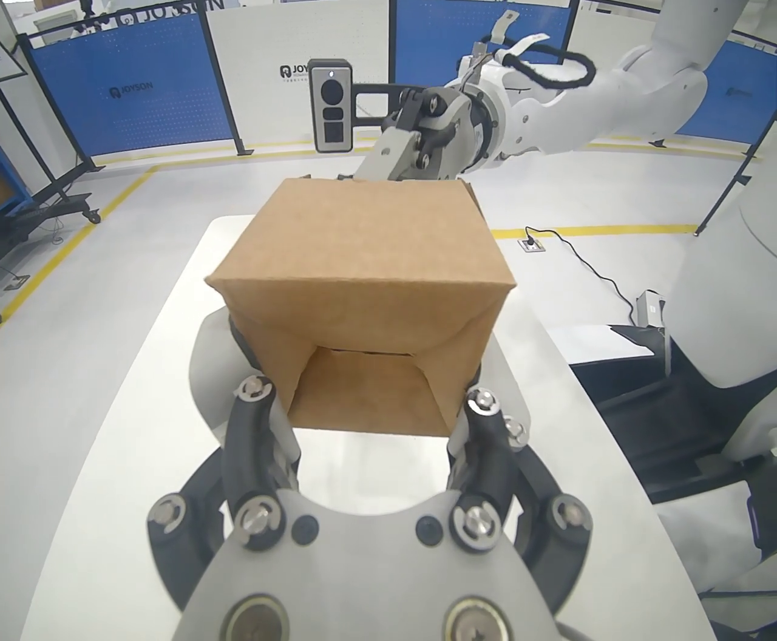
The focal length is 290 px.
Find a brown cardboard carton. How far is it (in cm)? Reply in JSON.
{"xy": [365, 297], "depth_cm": 7.5}
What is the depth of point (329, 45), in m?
2.24
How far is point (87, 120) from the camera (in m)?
2.43
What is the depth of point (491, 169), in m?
2.46
